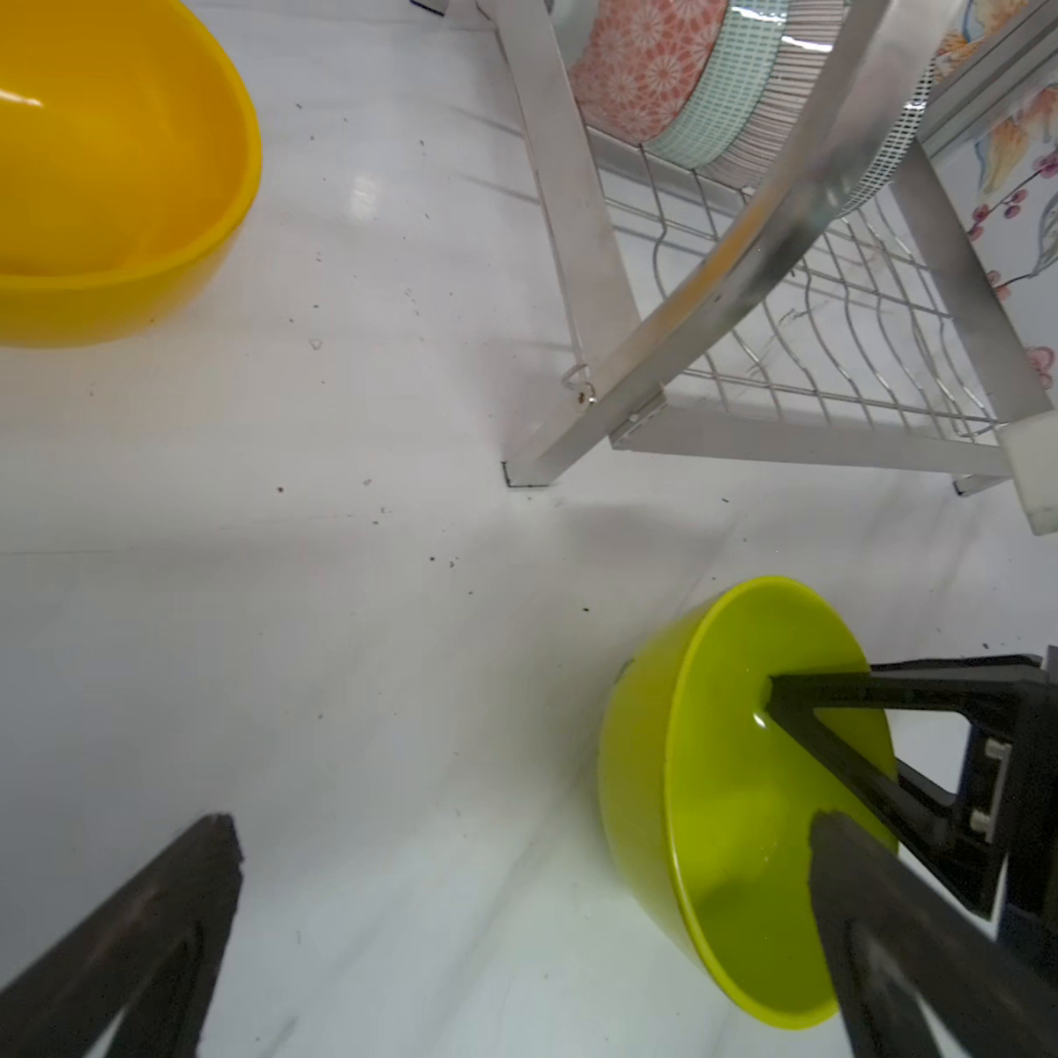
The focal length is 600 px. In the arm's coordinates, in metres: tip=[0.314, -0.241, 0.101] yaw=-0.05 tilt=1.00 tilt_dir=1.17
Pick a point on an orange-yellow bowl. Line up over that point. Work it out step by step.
Orange-yellow bowl: at (2, 160)
Where the gripper would land: (362, 845)
Gap right in the image ≈ -0.126 m
Gap up in the image ≈ 0.165 m
Image right, in the arm's axes = (cos(yaw), sin(yaw)) = (cos(-0.05), sin(-0.05)) = (0.999, -0.050)
Image up, in the arm's axes = (-sin(yaw), cos(yaw)) = (0.050, 0.999)
Move = gap right · image right + gap up · image up = -0.126 · (0.999, -0.050) + 0.165 · (0.050, 0.999) = (-0.118, 0.171) m
New position = tip + move = (0.314, -0.241) + (-0.118, 0.171) = (0.196, -0.070) m
Length of the move = √((-0.118)² + 0.171²) = 0.208 m
Lined up already (within 0.02 m)? 0.208 ≥ 0.02, so no
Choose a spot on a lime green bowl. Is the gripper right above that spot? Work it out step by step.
Lime green bowl: at (713, 791)
Where the gripper would land: (362, 845)
Gap right in the image ≈ 0.125 m
Gap up in the image ≈ 0.014 m
Image right, in the arm's axes = (cos(yaw), sin(yaw)) = (cos(-0.05), sin(-0.05)) = (0.999, -0.050)
Image up, in the arm's axes = (-sin(yaw), cos(yaw)) = (0.050, 0.999)
Move = gap right · image right + gap up · image up = 0.125 · (0.999, -0.050) + 0.014 · (0.050, 0.999) = (0.126, 0.008) m
New position = tip + move = (0.314, -0.241) + (0.126, 0.008) = (0.440, -0.233) m
Length of the move = √(0.126² + 0.008²) = 0.126 m
Lined up (within 0.02 m)? 0.126 ≥ 0.02, so no
